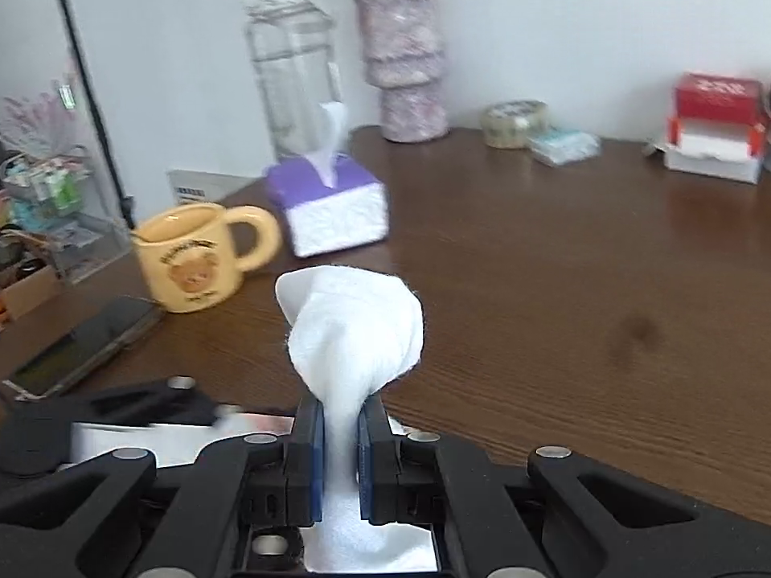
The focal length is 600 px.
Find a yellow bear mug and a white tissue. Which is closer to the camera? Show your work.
Yellow bear mug: pixel (189, 260), depth ≈ 53.9 cm
White tissue: pixel (323, 157), depth ≈ 59.6 cm
Depths: 53.9 < 59.6
Closer: yellow bear mug
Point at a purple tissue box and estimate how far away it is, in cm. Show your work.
Pixel: (337, 216)
Edge pixels: (281, 211), (383, 189)
Apparent size = sqrt((383 - 281)^2 + (211 - 189)^2) = 104 px
Physical size ≈ 10.3 cm
Distance = focal length * physical size / apparent size = 600 * 10.3 / 104 = 59.4 cm
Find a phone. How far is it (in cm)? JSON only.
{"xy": [82, 350], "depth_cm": 52.2}
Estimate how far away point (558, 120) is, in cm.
82.3
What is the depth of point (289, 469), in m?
0.10
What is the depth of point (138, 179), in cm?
175.3
